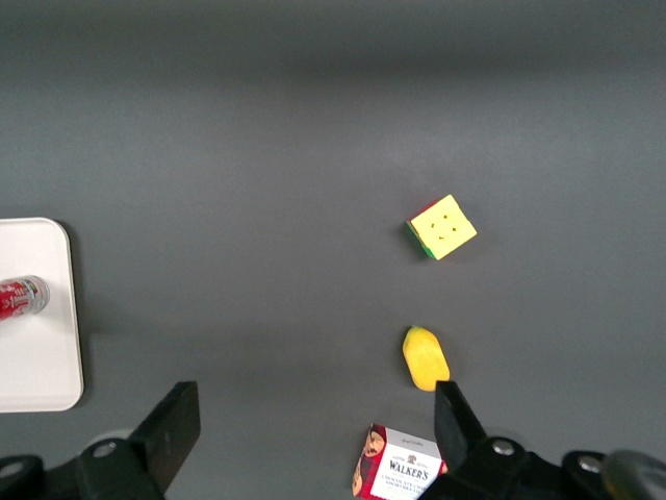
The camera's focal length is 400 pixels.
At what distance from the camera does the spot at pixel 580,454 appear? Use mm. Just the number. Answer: 92
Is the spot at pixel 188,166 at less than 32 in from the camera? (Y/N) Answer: Y.
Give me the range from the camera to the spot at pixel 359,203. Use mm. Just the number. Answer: 522
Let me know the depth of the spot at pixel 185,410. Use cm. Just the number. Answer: 13
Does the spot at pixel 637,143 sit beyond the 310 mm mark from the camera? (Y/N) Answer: Y.
